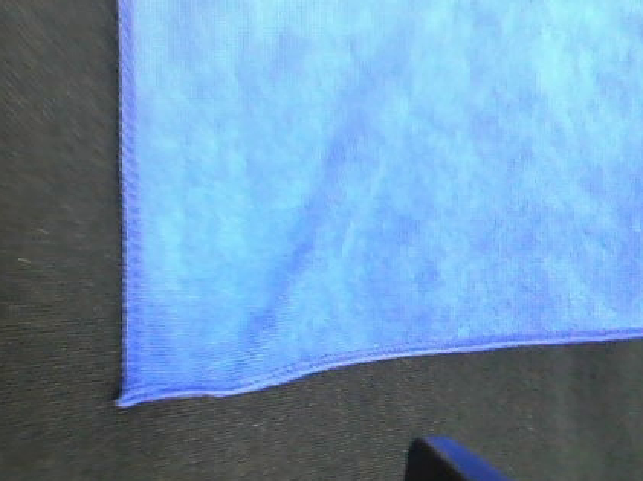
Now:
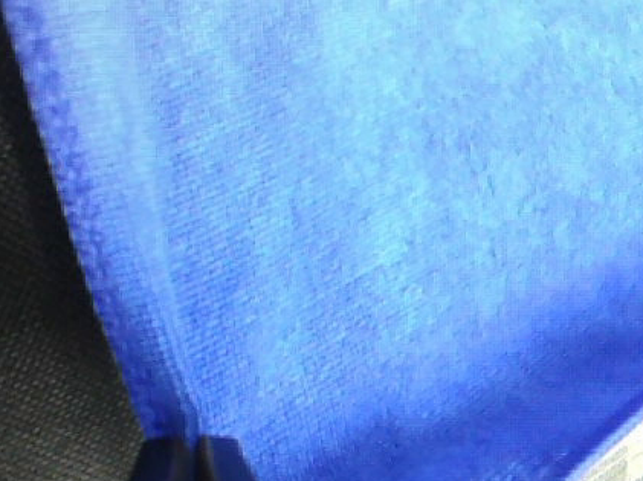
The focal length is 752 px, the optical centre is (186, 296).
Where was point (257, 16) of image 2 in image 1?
[263, 343]
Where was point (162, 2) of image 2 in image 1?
[208, 332]
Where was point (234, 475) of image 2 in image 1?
on the gripper
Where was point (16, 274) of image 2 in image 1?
out of view
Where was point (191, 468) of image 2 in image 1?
on the gripper
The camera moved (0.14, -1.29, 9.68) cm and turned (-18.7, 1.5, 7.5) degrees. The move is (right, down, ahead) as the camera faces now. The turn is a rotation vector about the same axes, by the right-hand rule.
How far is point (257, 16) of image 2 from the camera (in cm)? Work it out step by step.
Match in image 1: (263, 343)
Lens distortion: small
With the camera's turn undone = (263, 343) rotated by (18.7, -1.5, -7.5) degrees = (235, 84)
Parallax in y = 84 - 16 = 68 px
Pixels from centre = 84 - 296 = -212 px
Depth = (focal length · move down - pixels from centre · move ahead) / parallax = (752 · (-1.29) - (-212) · 9.68) / 68 = (-970.08 - (-2052.16)) / 68 = 1082.08 / 68 = 15.9 cm
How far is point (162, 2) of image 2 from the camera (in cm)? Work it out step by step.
Match in image 1: (208, 332)
Lens distortion: small
With the camera's turn undone = (208, 332) rotated by (18.7, -1.5, -7.5) degrees = (177, 80)
Parallax in y = 80 - 2 = 78 px
Pixels from centre = 80 - 296 = -216 px
Depth = (focal length · move down - pixels from centre · move ahead) / parallax = (752 · (-1.29) - (-216) · 9.68) / 78 = (-970.08 - (-2090.88)) / 78 = 1120.8 / 78 = 14.4 cm
